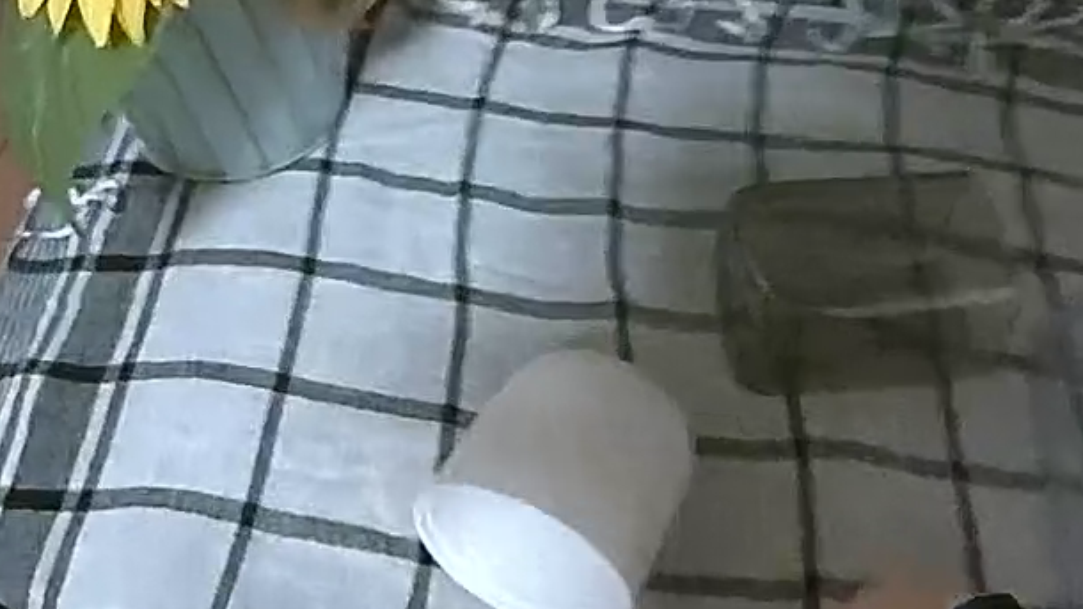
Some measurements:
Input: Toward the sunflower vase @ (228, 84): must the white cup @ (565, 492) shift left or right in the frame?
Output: Left
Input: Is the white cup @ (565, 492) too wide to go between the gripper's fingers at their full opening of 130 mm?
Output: No
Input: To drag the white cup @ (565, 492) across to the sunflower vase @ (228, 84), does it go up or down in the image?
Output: Up
